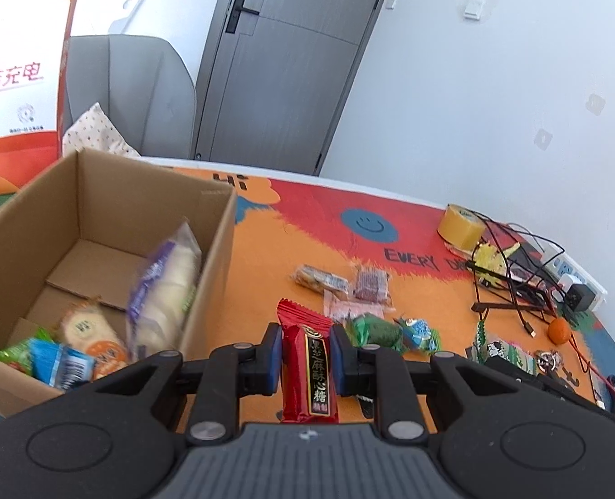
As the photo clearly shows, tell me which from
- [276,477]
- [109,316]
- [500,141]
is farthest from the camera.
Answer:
[500,141]

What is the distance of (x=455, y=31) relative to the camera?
103.8 centimetres

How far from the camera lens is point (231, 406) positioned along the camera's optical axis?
2.71 inches

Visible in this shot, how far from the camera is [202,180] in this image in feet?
0.847

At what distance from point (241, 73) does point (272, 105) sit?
0.267m

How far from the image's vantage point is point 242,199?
0.453 m

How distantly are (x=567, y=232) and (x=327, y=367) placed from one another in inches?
33.60

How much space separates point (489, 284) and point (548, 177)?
0.515 m

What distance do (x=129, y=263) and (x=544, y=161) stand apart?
0.971 m

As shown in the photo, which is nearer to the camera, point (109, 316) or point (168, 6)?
point (109, 316)

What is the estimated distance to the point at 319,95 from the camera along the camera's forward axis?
1.850 meters

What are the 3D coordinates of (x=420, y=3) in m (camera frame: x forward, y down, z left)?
(1.227, -1.172, -0.537)

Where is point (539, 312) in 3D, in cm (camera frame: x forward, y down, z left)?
(46.5, 10.5, -39.2)

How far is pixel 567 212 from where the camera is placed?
674 mm

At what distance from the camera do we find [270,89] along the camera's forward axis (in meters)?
1.759

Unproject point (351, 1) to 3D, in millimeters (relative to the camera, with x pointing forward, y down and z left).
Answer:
(1512, -1395, -247)

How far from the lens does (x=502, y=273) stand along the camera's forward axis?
508 millimetres

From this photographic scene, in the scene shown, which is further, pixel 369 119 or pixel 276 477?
pixel 369 119

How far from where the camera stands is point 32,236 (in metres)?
0.192

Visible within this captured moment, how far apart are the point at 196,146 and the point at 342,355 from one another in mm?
1972

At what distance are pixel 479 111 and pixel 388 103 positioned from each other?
1.973 ft

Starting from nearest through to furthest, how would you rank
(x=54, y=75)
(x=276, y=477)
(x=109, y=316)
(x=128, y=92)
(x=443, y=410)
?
(x=276, y=477) < (x=443, y=410) < (x=109, y=316) < (x=54, y=75) < (x=128, y=92)

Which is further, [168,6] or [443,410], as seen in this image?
[168,6]
